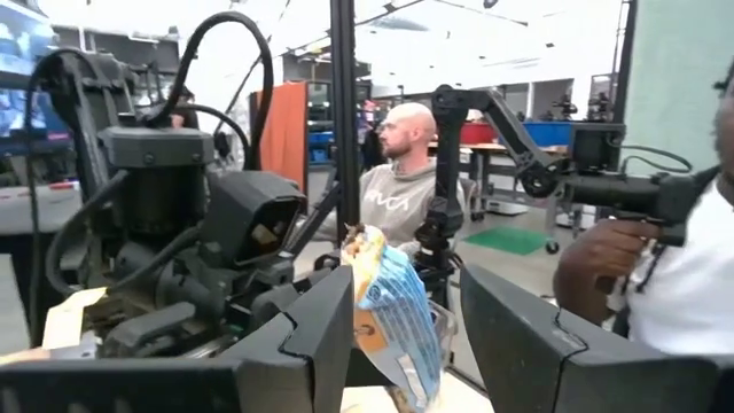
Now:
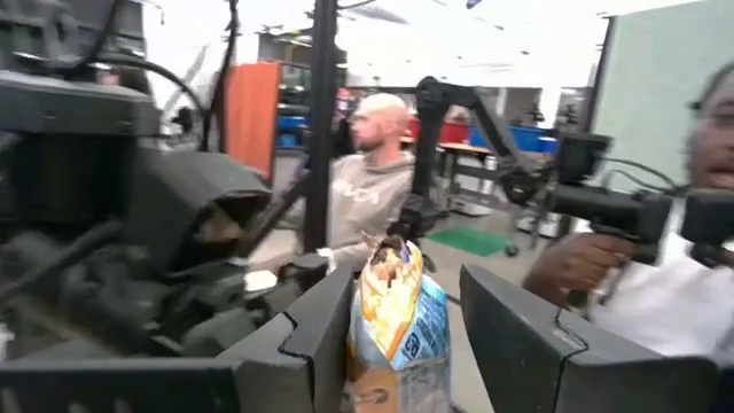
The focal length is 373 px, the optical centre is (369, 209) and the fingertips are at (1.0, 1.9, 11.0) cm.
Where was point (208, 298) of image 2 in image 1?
[265, 279]
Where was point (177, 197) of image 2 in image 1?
[239, 204]
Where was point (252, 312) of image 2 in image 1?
[297, 294]
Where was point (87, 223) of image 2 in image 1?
[172, 233]
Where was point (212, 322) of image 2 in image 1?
[271, 294]
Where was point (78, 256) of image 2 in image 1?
[168, 257]
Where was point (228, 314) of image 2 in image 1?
[282, 288]
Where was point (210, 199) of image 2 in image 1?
[262, 204]
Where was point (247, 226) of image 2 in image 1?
[290, 225]
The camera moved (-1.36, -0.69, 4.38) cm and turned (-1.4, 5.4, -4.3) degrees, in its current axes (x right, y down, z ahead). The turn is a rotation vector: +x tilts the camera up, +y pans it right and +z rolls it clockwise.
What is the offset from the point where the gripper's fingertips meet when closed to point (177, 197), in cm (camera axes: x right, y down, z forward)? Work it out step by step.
Match in image 1: (239, 204)
Lens distortion: small, but there's too little parallax to triangulate reliably
Estimated depth ≈ 14.7 cm
Right of the camera = (x − centre x) × depth / focal length = (177 − 369) × 14.7 / 373 = -7.6 cm
Down from the camera = (y − centre y) × depth / focal length = (197 − 209) × 14.7 / 373 = -0.5 cm
From the fingertips = (right, down, depth) − fingertips = (-7.6, -0.5, 14.7) − (1.0, 1.9, 11.0) = (-8.6, -2.4, 3.7) cm
Between the fingers? no
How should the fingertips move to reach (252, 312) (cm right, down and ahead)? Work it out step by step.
Match in image 1: (297, 294)
Lens distortion: small
Corrected for the turn = (297, 294) rotated by (1.4, -5.4, 4.3) degrees = (254, 279)
Parallax in y = 279 − 312 = -33 px
Pixels from centre = 279 − 209 = 70 px
Depth = (focal length × move down − pixels from centre × move ahead) / parallax = (373 × (-0.69) − 70 × 4.38) / (-33) = (-257.37 − 306.6) / (-33) = -563.97 / (-33) = 17.1 cm
Right of the camera = (x − centre x) × depth / focal length = (252 − 369) × 17.1 / 373 = -5.4 cm
Down from the camera = (y − centre y) × depth / focal length = (312 − 209) × 17.1 / 373 = 4.7 cm
From the fingertips = (right, down, depth) − fingertips = (-5.4, 4.7, 17.1) − (1.0, 1.9, 11.0) = (-6.4, 2.8, 6.1) cm
Between the fingers? no
